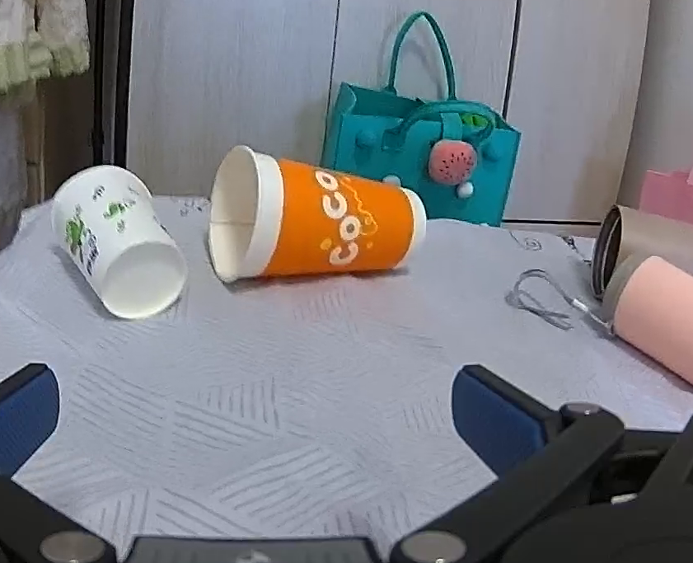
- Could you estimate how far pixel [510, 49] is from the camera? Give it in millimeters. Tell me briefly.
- From the viewpoint of this photo, pixel [510, 49] is 1090 mm away.
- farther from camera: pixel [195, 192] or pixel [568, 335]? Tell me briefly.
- Seen from the camera, of pixel [195, 192] and pixel [568, 335] the further one is pixel [195, 192].
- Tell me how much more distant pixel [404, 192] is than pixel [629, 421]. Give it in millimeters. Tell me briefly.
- Depth-wise, pixel [404, 192] exceeds pixel [629, 421] by 118 mm.
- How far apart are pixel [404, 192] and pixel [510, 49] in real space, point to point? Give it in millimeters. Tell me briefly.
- A string stretched from pixel [404, 192] to pixel [510, 49] would measure 801 mm.
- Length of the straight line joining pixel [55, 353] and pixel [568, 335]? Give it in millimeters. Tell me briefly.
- Between pixel [55, 353] and pixel [568, 335], the distance is 322 mm.
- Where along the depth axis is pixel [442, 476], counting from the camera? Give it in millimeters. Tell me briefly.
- Pixel [442, 476] lies at roughly 260 mm from the camera.
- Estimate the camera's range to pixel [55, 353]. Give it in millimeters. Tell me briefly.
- Pixel [55, 353] lies at roughly 289 mm from the camera.
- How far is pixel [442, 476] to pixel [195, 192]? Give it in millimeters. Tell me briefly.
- Pixel [442, 476] and pixel [195, 192] sit about 877 mm from each other.
